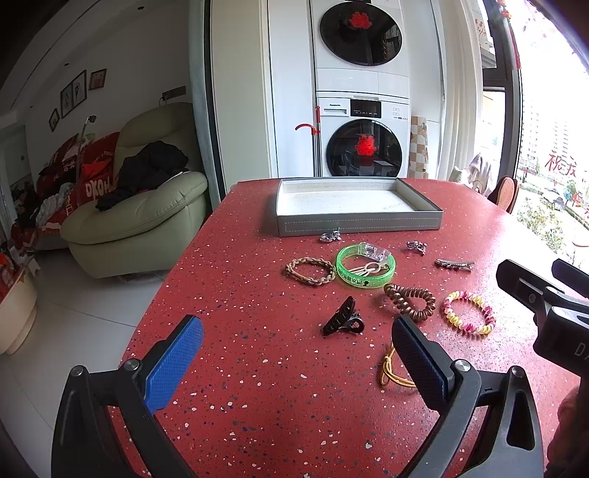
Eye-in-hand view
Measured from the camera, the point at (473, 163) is 77.1 centimetres away.
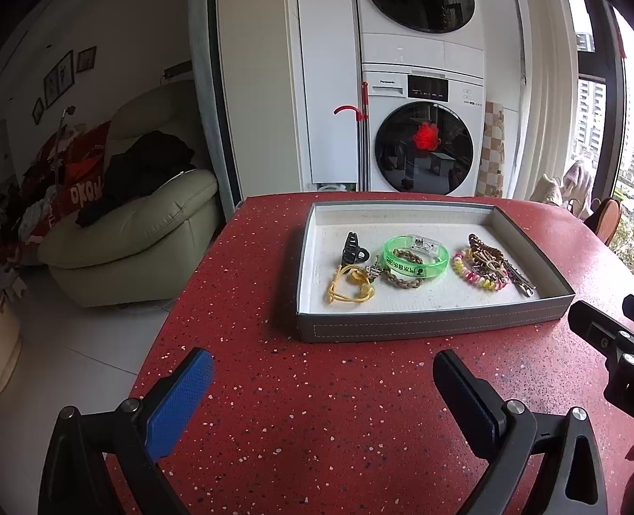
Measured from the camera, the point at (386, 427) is 14.8 centimetres away.
